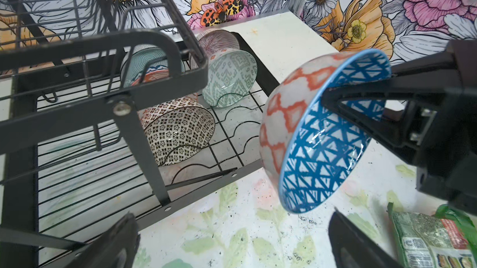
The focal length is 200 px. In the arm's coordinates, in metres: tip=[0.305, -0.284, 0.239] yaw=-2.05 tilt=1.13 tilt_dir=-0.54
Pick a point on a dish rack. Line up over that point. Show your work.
Dish rack: pixel (83, 173)
Going straight down, the gripper lands at: (210, 260)
Gap right in the picture ≈ -0.205 m
Gap up in the picture ≈ 0.104 m
Picture right, in the arm's axes = (cos(yaw), sin(yaw)) = (cos(-2.05), sin(-2.05)) = (-0.461, -0.887)
Picture up, in the arm's axes = (-sin(yaw), cos(yaw)) = (0.887, -0.461)
Move = gap right * picture right + gap up * picture up = -0.205 * (-0.461, -0.887) + 0.104 * (0.887, -0.461) = (0.187, 0.134) m
Target = tip + move = (0.305, -0.284) + (0.187, 0.134) = (0.492, -0.150) m
Length of the move = sqrt(0.187^2 + 0.134^2) = 0.230 m
Lined up to begin with (within 0.02 m)? 0.230 >= 0.02, so no
